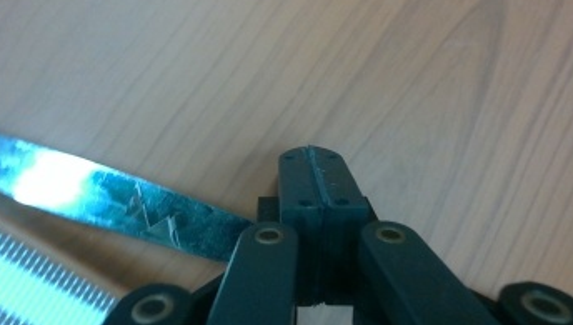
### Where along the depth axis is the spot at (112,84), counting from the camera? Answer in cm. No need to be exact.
Close to 11 cm.

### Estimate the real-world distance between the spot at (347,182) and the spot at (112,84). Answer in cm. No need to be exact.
I'd say 8 cm.

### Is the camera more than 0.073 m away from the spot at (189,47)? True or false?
True.

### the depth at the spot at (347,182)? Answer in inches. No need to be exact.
3 in or so.

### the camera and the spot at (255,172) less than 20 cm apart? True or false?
True.

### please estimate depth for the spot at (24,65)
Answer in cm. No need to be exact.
11 cm or so.

